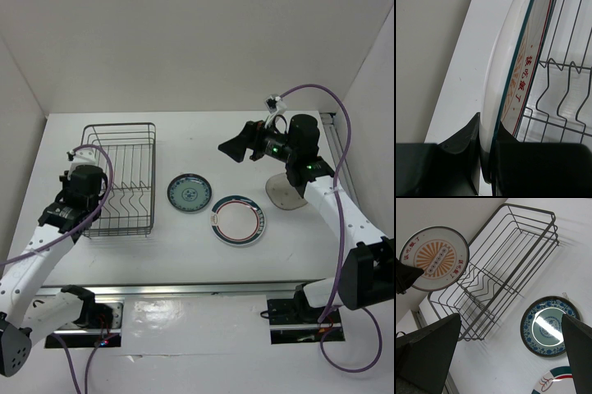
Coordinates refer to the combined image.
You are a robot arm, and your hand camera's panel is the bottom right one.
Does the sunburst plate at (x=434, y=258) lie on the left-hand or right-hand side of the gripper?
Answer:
The sunburst plate at (x=434, y=258)? left.
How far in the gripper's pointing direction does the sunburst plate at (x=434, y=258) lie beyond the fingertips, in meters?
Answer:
Approximately 0.306 m.
